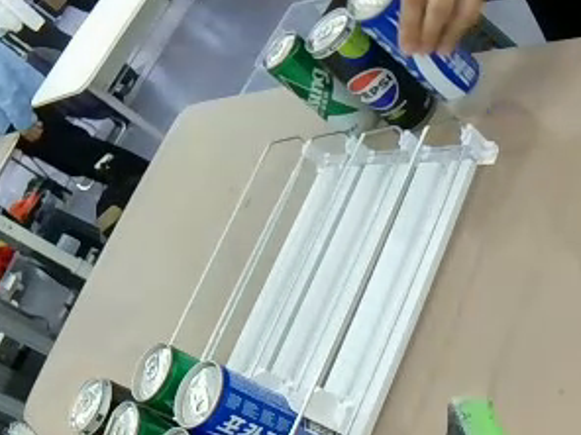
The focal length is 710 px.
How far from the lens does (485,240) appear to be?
0.56 metres

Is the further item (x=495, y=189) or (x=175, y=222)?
(x=175, y=222)

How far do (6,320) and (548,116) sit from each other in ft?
8.01

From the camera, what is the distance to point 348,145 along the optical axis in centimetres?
73.4

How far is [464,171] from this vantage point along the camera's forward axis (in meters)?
0.61

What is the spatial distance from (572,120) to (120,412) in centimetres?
43.8

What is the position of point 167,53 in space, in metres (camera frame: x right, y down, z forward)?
(-0.764, -1.022, 4.352)

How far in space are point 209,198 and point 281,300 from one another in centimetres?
28.9

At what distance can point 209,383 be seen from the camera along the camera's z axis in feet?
1.60

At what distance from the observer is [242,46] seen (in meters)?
3.55

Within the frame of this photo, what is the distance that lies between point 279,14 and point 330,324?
2.98m

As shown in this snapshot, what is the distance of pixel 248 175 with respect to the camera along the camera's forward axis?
91.2cm

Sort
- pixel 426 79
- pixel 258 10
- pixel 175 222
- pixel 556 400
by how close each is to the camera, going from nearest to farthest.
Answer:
pixel 556 400 → pixel 426 79 → pixel 175 222 → pixel 258 10

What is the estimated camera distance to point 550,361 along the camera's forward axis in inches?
18.20

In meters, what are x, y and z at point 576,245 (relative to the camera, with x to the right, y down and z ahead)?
(0.208, 0.020, 0.495)

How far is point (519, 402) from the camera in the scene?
18.25 inches

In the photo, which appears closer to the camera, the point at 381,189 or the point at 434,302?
the point at 434,302

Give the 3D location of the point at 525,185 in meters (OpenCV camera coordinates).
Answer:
(0.190, -0.027, 0.562)

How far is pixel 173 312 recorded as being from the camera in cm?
87.2

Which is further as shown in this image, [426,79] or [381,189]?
[381,189]

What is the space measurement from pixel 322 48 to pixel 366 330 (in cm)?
25.9

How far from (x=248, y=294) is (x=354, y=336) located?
19.4 centimetres

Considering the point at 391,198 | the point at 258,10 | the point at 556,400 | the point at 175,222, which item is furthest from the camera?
the point at 258,10
